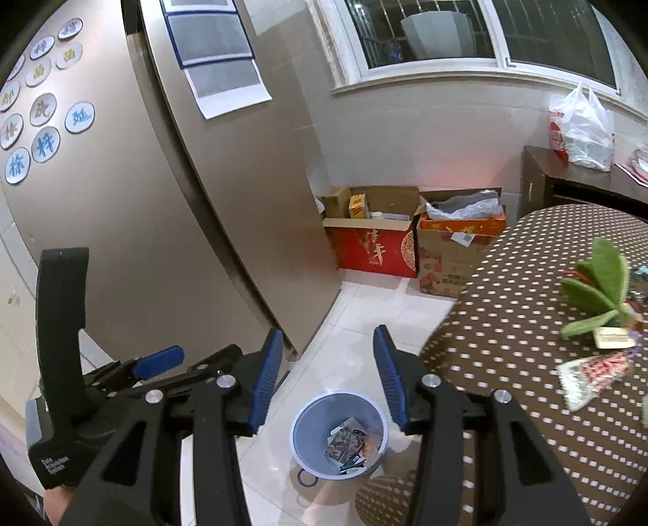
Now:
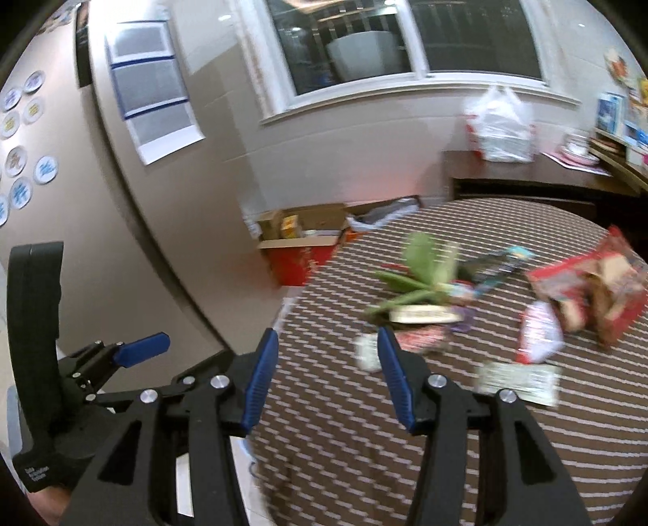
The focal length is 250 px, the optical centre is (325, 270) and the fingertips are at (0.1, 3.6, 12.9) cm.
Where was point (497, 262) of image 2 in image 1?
[641, 282]
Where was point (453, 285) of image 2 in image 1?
[627, 305]
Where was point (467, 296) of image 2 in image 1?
[640, 319]
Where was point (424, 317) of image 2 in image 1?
[612, 341]
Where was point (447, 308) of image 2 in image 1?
[625, 331]
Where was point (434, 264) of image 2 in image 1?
[618, 280]
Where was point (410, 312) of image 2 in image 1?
[602, 336]
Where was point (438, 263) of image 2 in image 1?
[620, 279]
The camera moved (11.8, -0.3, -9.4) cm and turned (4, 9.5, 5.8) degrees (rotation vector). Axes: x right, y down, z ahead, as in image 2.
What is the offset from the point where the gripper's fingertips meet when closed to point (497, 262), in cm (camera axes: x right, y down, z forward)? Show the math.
In image 1: (641, 282)
Lens distortion: too large to triangulate
Depth ≈ 22.6 cm
Right of the camera ≈ 18.7 cm
Down from the camera ≈ -0.9 cm
Offset = (right, down, depth) - fingertips = (18.7, -0.9, 22.6) - (0.1, 3.6, 12.9) = (18.6, -4.5, 9.7) cm
Between the fingers? no
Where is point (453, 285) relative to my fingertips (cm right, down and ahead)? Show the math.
In image 1: (627, 305)
Lens distortion: too large to triangulate
Depth ≈ 22.6 cm
Right of the camera ≈ 12.8 cm
Down from the camera ≈ 1.5 cm
Offset = (right, down, depth) - fingertips = (12.8, 1.5, 22.6) - (0.1, 3.6, 12.9) = (12.7, -2.1, 9.7) cm
Between the fingers? no
